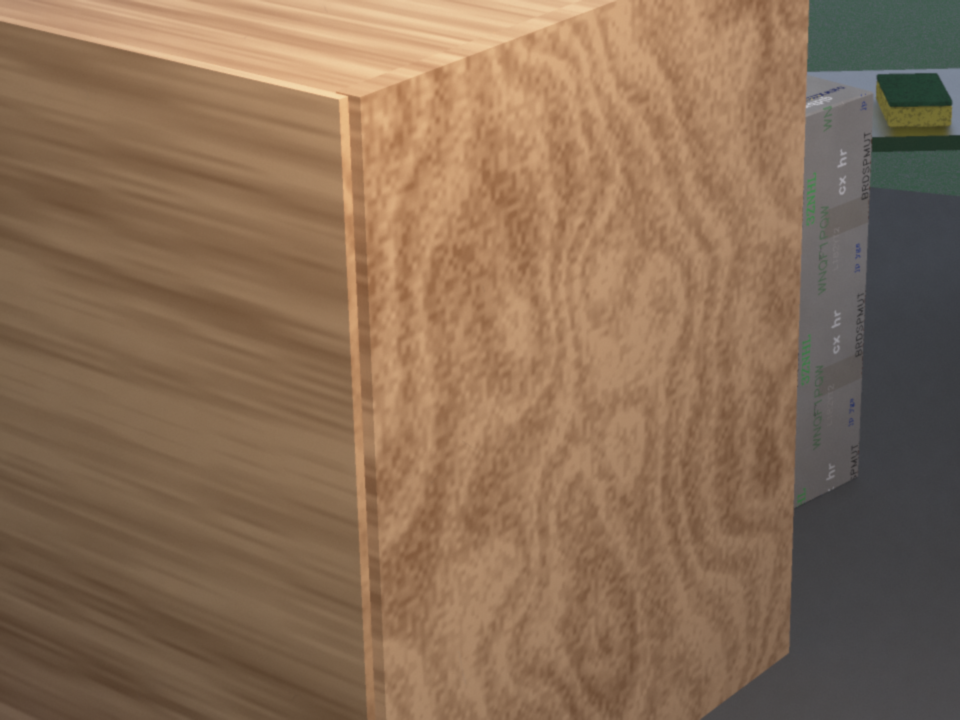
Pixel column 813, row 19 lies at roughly 154.4 inches from the camera.
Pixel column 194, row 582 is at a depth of 30.3 inches.
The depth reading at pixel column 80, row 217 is 29.5 inches.
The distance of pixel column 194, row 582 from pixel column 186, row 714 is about 2.0 inches.
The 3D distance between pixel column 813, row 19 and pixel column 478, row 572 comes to 128.2 inches.
